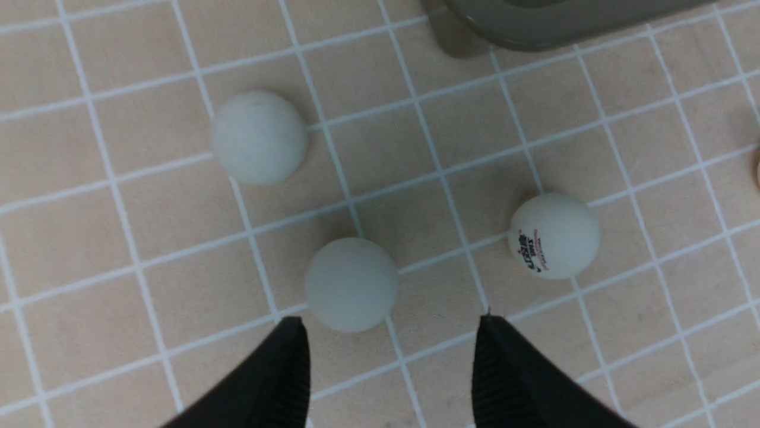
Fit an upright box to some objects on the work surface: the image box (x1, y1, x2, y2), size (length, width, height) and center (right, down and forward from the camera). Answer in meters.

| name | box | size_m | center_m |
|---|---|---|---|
| white ball | [507, 194, 601, 279] | [0.037, 0.036, 0.036] | [0.076, 0.011, 0.250] |

